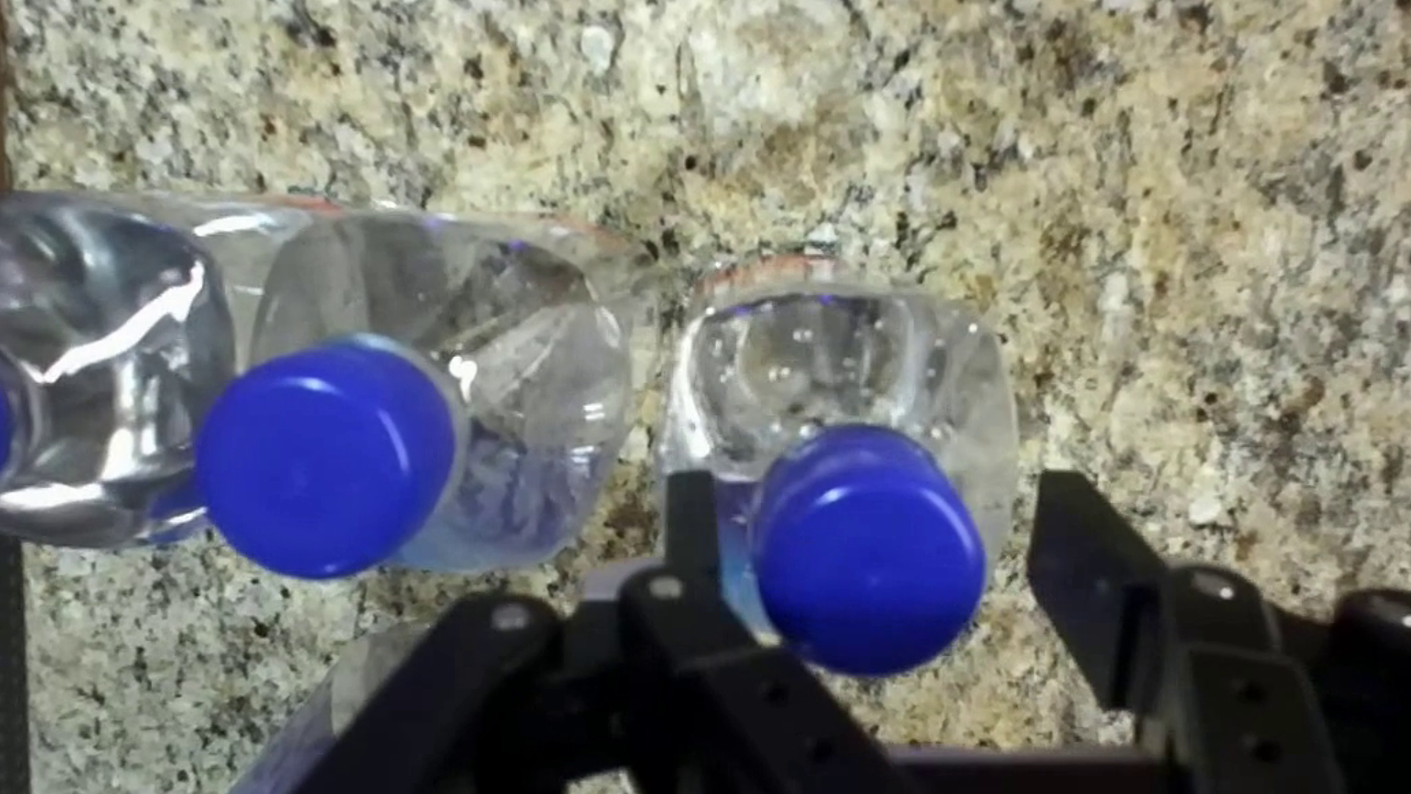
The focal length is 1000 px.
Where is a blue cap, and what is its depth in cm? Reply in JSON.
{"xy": [870, 554], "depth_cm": 12.4}
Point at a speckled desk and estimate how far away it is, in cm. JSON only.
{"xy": [1257, 220], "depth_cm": 29.0}
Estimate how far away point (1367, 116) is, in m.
0.283
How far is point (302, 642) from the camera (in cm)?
33.0
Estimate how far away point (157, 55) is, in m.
0.290
